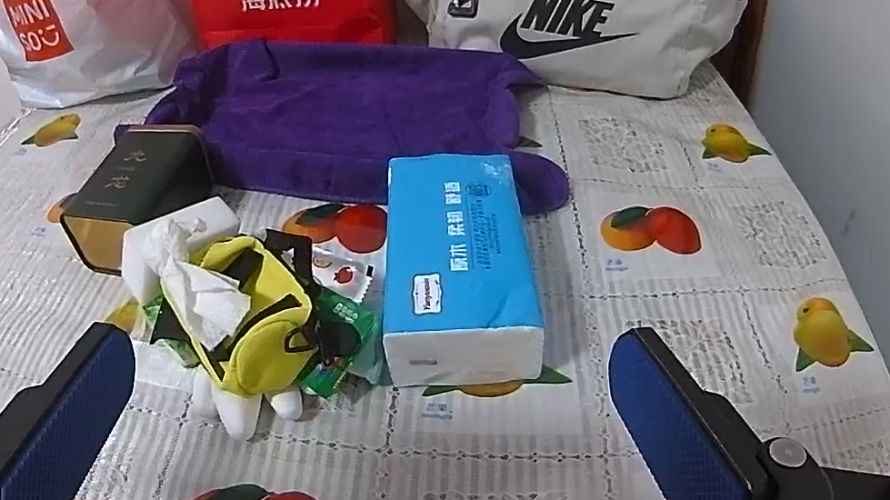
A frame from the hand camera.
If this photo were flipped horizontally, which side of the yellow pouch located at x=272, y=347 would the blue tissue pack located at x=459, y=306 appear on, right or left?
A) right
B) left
B
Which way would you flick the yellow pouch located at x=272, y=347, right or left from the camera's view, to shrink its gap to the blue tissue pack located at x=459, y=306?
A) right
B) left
A
